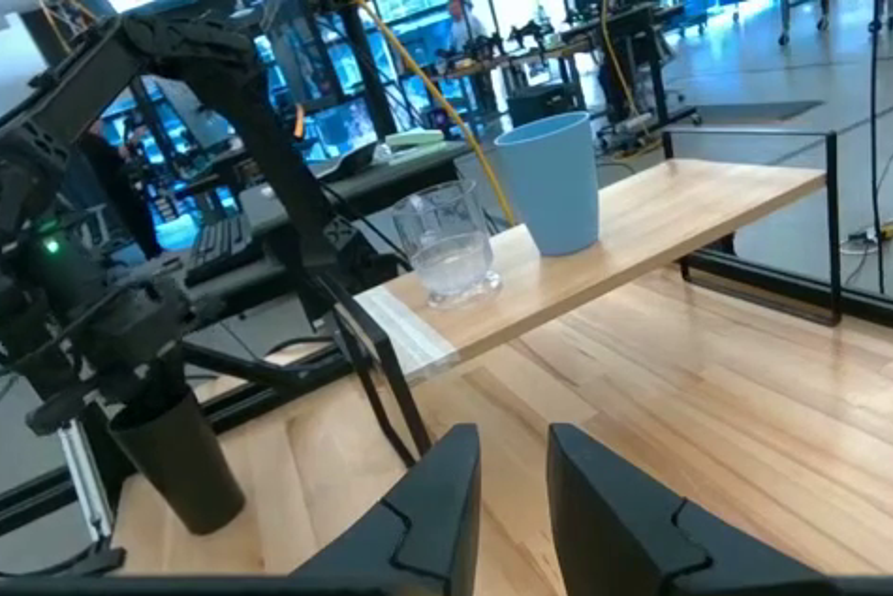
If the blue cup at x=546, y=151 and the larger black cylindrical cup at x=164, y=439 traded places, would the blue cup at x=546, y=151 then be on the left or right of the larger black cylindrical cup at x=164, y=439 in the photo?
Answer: left
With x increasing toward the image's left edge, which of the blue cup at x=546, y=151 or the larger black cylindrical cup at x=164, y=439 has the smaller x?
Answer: the blue cup
